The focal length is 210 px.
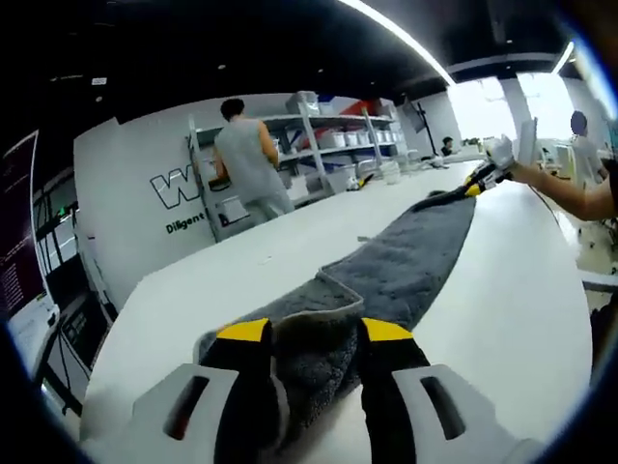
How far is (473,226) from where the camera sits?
0.305m

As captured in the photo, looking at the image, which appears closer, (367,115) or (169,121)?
(169,121)

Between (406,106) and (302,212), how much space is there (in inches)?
73.71

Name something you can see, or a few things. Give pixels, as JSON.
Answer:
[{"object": "white counter", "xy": [522, 318]}]

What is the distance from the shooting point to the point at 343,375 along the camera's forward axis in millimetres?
130

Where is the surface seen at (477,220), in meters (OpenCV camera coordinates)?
(0.337, -0.022, 0.320)

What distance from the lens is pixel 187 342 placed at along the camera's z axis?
0.219m

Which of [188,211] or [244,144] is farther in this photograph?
[188,211]

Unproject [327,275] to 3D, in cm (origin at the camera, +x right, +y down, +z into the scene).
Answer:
(2.1, 6.0, 28.2)

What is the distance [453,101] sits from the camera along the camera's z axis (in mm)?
3960

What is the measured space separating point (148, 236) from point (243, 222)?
1.267 meters

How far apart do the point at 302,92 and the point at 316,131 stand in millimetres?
1000

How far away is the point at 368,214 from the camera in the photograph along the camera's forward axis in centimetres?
62.5

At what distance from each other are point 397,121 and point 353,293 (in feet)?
18.038

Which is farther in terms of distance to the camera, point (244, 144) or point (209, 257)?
point (244, 144)

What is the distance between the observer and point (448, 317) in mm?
154

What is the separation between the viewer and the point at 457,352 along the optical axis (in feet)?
0.371

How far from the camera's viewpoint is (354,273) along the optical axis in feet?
0.926
